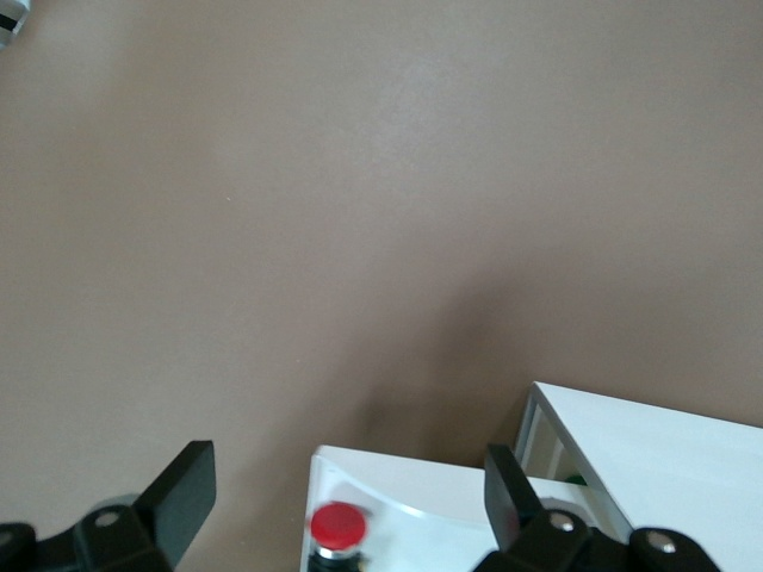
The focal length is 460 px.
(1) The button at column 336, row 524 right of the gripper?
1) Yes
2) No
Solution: 2
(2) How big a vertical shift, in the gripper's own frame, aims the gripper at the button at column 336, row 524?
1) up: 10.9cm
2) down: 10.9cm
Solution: 2
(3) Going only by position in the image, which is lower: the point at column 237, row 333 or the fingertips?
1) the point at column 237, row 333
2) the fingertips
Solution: 2
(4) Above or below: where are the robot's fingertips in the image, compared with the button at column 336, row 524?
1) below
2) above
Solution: 2
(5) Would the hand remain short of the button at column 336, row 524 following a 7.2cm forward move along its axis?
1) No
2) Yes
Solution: 2
